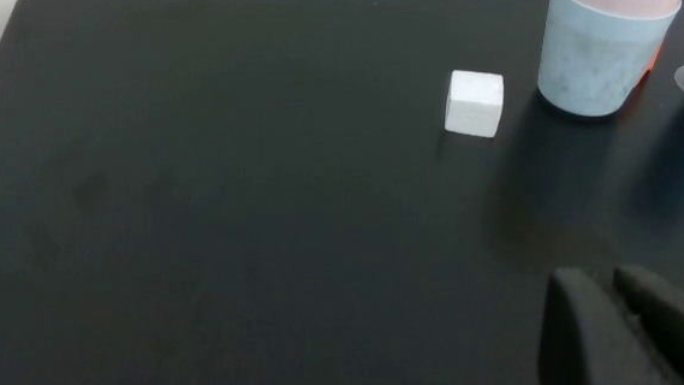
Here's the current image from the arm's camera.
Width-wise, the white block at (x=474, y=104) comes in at 1.4 inches.
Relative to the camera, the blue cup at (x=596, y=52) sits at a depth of 18.6 inches.
